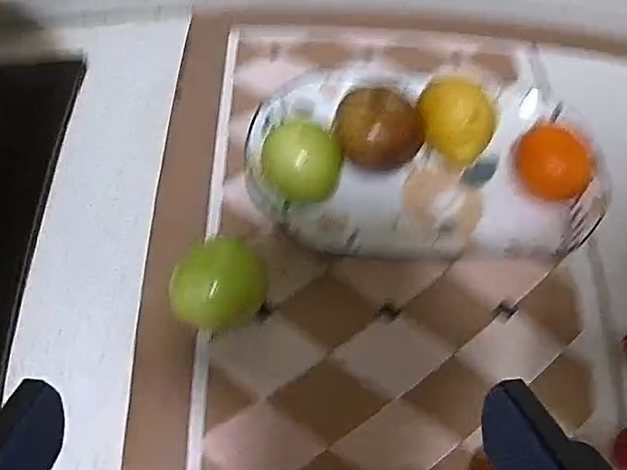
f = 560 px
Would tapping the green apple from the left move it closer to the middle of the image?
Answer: yes
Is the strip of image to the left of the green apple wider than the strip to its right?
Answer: no
